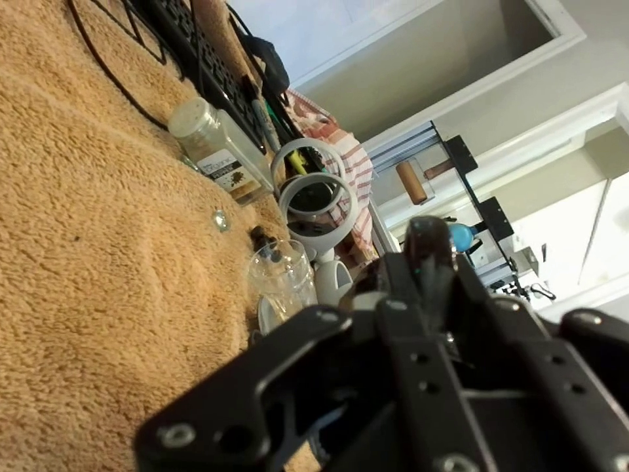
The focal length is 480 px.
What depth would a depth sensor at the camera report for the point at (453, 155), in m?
1.210m
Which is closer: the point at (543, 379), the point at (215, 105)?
the point at (543, 379)
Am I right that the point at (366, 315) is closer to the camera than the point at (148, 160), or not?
yep
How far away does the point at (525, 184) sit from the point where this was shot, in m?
4.151m
